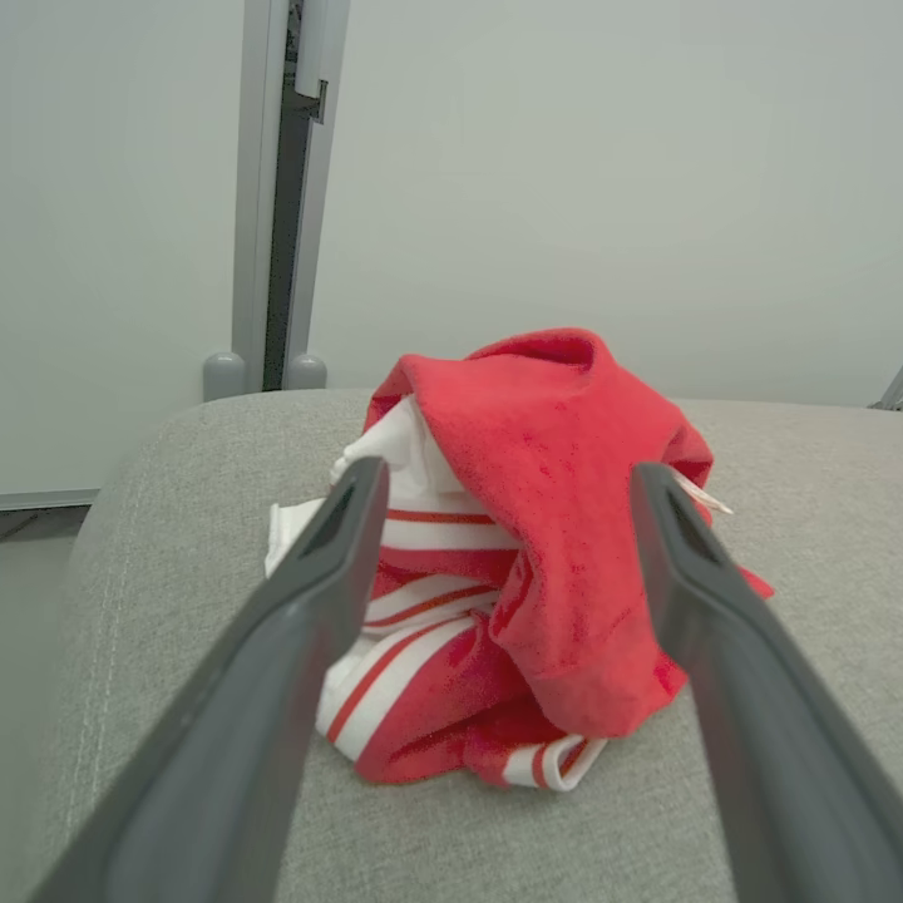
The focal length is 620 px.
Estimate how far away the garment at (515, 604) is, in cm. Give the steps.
Real size ~ 13.2 cm
Edges: (505, 784), (530, 335)
Apparent size = sqrt((530 - 505)**2 + (784 - 335)**2) = 450 px
Distance from the camera = focal length * real size / apparent size = 620 * 13.2 / 450 = 18.2 cm
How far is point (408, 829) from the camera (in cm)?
17.2
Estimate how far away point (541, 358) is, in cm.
18.4
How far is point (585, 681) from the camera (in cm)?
15.1
